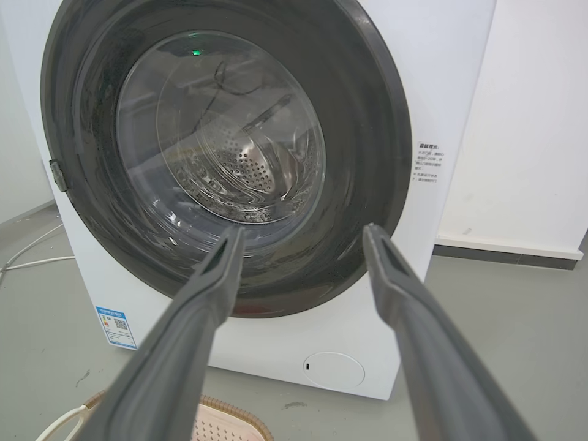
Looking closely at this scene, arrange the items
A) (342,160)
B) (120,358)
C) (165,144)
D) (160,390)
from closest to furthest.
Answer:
1. (160,390)
2. (342,160)
3. (165,144)
4. (120,358)

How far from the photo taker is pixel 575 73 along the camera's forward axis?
73.9cm

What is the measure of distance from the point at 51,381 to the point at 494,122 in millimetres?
1269

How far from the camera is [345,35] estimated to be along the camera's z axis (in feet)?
0.983

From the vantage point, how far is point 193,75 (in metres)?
0.403

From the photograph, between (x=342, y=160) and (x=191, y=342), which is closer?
(x=191, y=342)

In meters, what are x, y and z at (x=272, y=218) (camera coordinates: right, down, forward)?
(-0.033, -0.002, 0.472)

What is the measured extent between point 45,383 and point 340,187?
2.455 ft

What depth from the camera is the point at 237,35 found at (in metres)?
0.336

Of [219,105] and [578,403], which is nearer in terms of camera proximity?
[219,105]

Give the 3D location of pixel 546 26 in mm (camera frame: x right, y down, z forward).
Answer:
(630, -484, 710)

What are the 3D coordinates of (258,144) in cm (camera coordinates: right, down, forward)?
(-5.3, -11.2, 44.6)

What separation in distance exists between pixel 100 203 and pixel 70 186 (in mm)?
49

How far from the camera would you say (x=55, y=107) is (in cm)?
40.3

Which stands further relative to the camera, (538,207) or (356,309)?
(538,207)

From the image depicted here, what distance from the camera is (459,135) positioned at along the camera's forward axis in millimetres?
339

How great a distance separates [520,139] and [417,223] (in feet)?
2.308

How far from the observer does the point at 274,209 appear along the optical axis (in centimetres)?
47.5

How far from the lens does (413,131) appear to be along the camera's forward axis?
0.347m

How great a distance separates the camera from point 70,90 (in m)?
0.390

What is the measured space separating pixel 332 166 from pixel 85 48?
333 mm

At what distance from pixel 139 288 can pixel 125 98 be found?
1.107ft

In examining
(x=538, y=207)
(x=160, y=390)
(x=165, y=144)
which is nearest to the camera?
(x=160, y=390)
